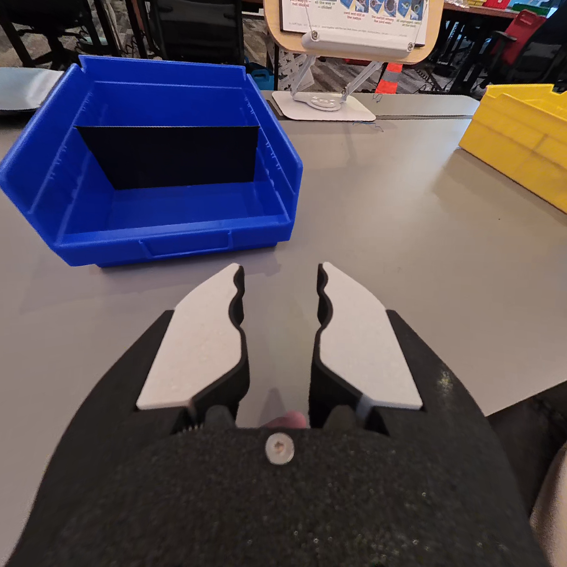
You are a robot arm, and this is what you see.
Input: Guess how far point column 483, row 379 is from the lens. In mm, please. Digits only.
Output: 215
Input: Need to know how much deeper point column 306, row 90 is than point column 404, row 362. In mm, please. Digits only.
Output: 2643
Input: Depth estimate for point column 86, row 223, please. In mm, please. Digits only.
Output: 235
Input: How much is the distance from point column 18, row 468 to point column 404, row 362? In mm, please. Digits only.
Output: 236
